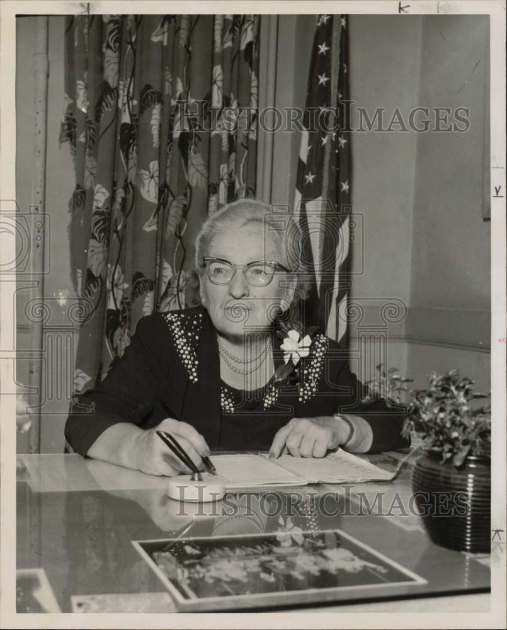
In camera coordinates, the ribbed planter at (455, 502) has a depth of 1.1 metres.
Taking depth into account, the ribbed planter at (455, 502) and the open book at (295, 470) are 0.3 metres apart.
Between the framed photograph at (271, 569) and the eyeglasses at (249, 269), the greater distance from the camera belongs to the eyeglasses.
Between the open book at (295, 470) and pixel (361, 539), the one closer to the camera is pixel (361, 539).
